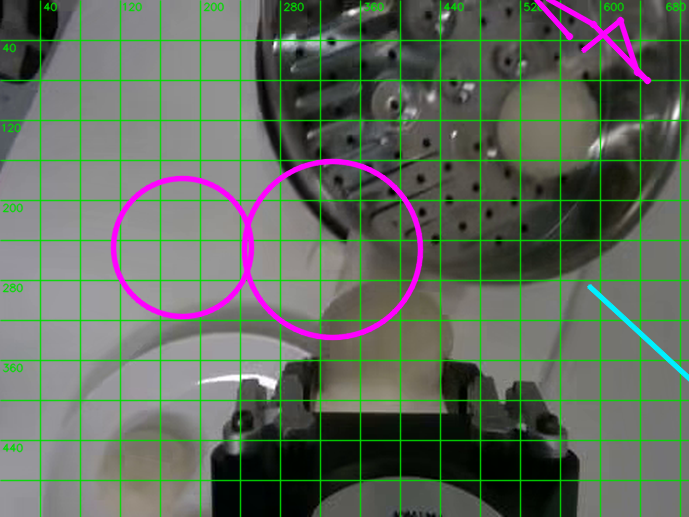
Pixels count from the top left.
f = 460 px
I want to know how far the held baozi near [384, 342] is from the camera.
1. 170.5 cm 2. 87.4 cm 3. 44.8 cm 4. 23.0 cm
4. 23.0 cm
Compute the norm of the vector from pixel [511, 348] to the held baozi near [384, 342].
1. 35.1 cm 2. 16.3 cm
1. 35.1 cm
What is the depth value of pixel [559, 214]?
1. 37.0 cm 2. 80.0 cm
1. 37.0 cm
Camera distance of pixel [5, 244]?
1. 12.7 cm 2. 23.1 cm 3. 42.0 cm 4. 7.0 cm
3. 42.0 cm
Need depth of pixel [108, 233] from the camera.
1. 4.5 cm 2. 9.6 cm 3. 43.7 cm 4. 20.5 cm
3. 43.7 cm
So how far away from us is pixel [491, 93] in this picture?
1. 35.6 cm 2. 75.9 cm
1. 35.6 cm
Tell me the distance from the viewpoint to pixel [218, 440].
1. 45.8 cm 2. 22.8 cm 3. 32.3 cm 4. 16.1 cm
1. 45.8 cm
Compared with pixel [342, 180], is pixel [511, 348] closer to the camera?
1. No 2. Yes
1. No
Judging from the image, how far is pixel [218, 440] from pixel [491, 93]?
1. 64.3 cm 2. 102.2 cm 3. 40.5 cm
3. 40.5 cm
